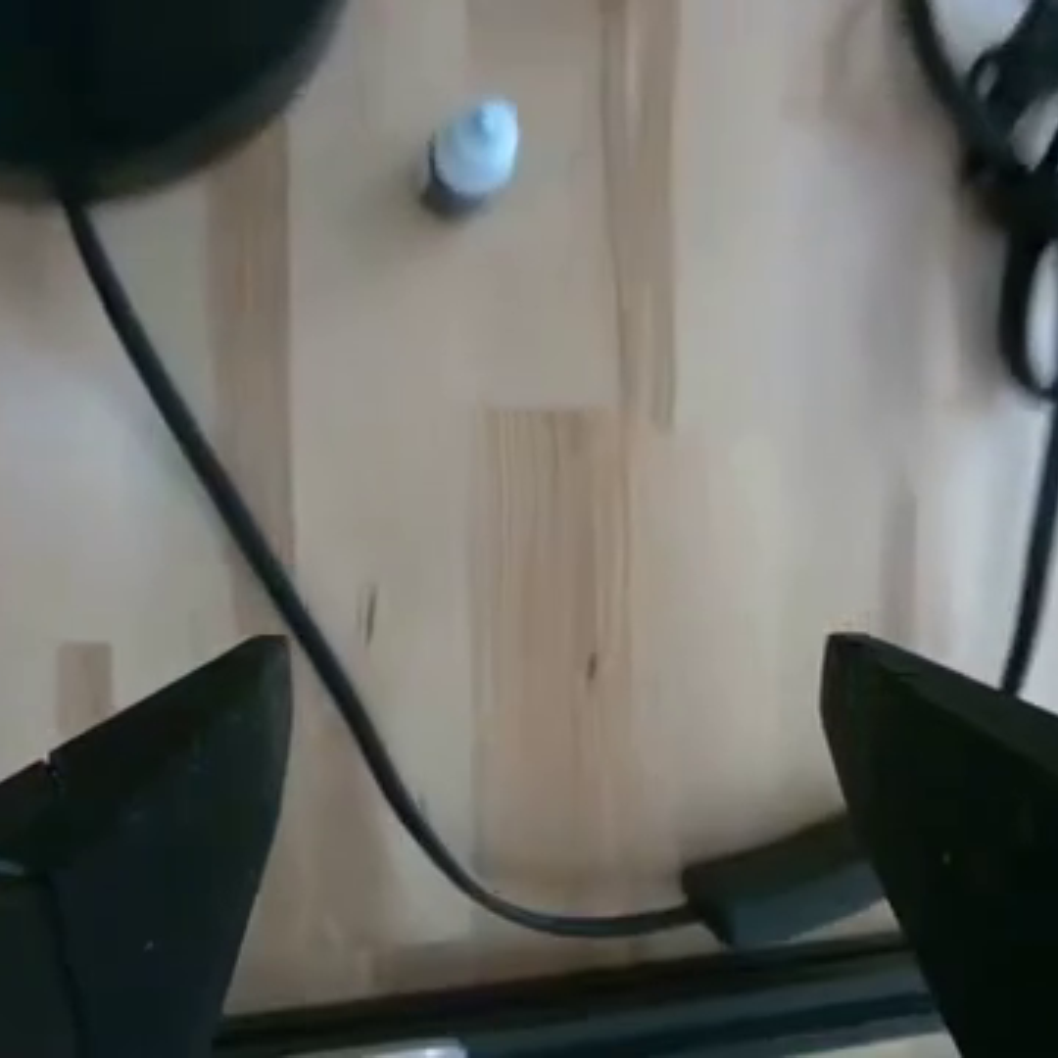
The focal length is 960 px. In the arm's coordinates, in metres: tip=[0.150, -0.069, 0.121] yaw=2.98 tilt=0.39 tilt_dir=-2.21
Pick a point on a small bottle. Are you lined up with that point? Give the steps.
Small bottle: pixel (471, 163)
Where the gripper would land: (432, 587)
Offset right in the picture ≈ 0.004 m
Offset up in the picture ≈ 0.094 m
Picture right, in the arm's axes = (cos(yaw), sin(yaw)) = (cos(2.98), sin(2.98)) = (-0.987, 0.161)
Picture up, in the arm's axes = (-sin(yaw), cos(yaw)) = (-0.161, -0.987)
Move = offset right × picture right + offset up × picture up = 0.004 × (-0.987, 0.161) + 0.094 × (-0.161, -0.987) = (-0.019, -0.092) m
New position = tip + move = (0.150, -0.069) + (-0.019, -0.092) = (0.131, -0.161) m
Length of the move = √((-0.019)² + (-0.092)²) = 0.094 m
Lined up (within 0.02 m)? 0.094 ≥ 0.02, so no
